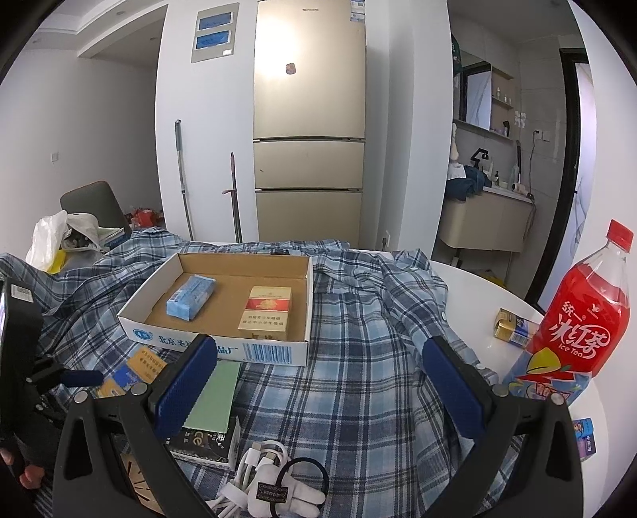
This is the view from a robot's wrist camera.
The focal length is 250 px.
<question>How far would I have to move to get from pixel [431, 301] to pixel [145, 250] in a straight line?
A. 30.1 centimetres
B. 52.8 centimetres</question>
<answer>B. 52.8 centimetres</answer>
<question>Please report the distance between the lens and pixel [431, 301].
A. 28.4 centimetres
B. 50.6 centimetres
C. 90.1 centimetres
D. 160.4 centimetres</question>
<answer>A. 28.4 centimetres</answer>
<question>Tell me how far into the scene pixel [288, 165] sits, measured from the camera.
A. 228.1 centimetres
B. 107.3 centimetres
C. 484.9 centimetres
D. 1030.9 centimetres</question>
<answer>B. 107.3 centimetres</answer>
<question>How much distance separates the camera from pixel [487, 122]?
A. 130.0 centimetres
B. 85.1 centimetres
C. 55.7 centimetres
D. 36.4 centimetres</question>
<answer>A. 130.0 centimetres</answer>
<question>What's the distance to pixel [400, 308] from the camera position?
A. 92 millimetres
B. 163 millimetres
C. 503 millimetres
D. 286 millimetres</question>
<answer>D. 286 millimetres</answer>
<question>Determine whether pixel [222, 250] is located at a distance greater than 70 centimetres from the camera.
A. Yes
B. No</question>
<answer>B. No</answer>
